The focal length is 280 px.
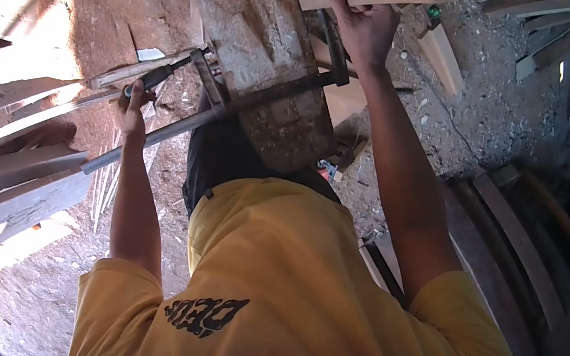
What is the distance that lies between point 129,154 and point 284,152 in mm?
361

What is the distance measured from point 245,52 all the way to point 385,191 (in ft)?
1.258

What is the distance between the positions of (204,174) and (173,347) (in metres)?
0.361

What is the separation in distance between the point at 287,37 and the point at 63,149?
43.31 inches

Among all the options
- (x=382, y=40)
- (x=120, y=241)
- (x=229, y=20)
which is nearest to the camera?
(x=382, y=40)

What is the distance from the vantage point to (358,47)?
351 mm

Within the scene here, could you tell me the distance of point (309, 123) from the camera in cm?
65.0

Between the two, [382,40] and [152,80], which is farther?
[152,80]

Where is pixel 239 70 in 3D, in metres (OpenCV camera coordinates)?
(-0.092, -0.224, 0.543)

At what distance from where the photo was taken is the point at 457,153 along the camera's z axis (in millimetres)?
1766

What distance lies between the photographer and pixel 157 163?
1.231 metres

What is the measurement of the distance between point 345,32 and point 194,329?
0.402 meters

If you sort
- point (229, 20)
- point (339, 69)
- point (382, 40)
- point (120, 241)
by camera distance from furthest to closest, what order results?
point (339, 69)
point (229, 20)
point (120, 241)
point (382, 40)

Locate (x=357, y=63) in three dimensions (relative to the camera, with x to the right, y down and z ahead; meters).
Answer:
(0.106, -0.163, 0.366)

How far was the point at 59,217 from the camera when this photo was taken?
120.4 cm

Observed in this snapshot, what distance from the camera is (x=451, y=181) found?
1823mm

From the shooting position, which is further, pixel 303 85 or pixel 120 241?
pixel 303 85

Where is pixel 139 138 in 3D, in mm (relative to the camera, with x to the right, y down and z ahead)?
(-293, -78, 504)

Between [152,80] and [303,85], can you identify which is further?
[303,85]

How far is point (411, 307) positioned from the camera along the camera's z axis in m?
0.283

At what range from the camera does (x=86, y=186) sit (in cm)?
116.7

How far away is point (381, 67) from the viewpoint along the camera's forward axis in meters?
0.360

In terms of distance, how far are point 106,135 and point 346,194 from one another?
1346 mm
